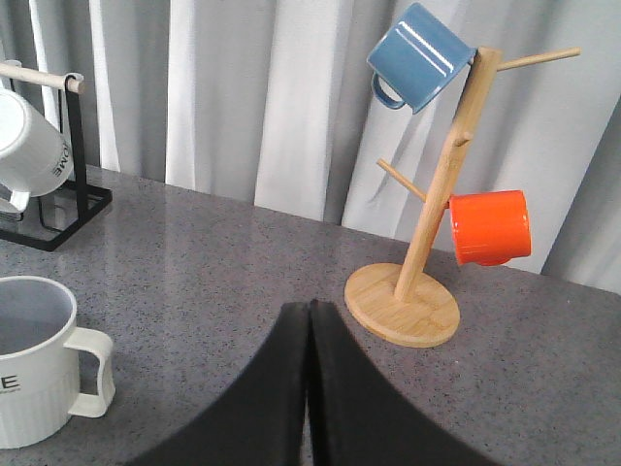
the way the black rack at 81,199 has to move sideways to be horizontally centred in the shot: right.
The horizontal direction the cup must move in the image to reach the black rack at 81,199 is left.
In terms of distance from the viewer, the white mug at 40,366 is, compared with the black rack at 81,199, closer.
